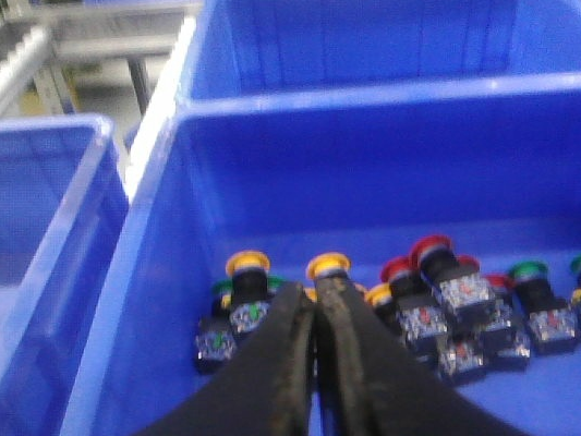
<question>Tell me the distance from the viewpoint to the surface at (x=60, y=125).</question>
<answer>Depth: 46.7 cm.</answer>
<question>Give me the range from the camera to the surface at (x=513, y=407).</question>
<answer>41.2 cm from the camera.</answer>
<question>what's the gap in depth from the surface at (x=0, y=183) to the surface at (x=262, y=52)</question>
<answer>24.8 cm, approximately.</answer>
